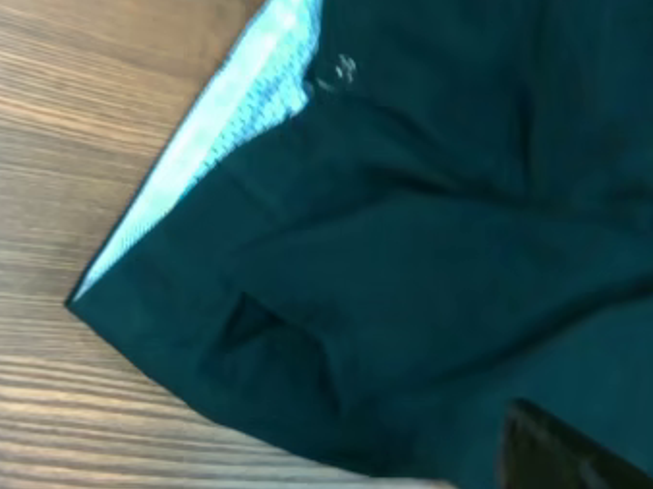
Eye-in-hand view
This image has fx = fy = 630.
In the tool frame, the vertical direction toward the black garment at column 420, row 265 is down.
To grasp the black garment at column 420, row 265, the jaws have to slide right.
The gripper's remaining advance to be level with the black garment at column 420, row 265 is 29.1cm.
